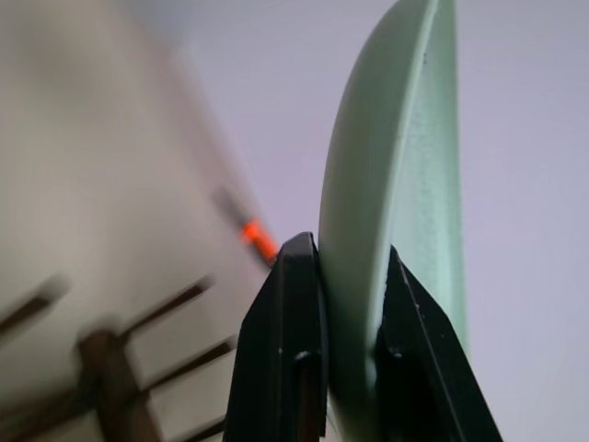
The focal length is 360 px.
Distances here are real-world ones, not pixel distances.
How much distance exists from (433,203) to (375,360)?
16.3cm

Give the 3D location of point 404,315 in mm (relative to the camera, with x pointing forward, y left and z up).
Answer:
(62, -20, -16)

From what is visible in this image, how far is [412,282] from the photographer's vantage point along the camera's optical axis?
70 millimetres

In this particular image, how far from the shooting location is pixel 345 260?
0.067 meters

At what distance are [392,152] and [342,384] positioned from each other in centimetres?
4.3

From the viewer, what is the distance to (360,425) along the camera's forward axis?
0.215 feet

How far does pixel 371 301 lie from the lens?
2.48 inches

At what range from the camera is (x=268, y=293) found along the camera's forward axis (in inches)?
2.72

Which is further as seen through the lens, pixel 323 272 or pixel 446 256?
pixel 446 256

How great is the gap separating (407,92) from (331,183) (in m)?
0.022

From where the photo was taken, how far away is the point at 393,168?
0.064m

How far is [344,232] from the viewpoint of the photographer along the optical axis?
0.224 ft

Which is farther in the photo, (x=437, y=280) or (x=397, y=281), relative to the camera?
(x=437, y=280)

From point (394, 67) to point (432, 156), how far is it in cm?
14.1

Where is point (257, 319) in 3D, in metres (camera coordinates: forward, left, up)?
(0.065, 0.006, -0.018)

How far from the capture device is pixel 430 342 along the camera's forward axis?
5.9 centimetres

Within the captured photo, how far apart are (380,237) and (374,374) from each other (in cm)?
2.4

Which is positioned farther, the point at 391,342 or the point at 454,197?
the point at 454,197

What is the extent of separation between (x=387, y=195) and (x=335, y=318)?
25 mm

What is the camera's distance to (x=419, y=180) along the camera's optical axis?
0.196 meters

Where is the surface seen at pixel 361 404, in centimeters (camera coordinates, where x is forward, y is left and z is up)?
(6.4, -1.3, -3.3)
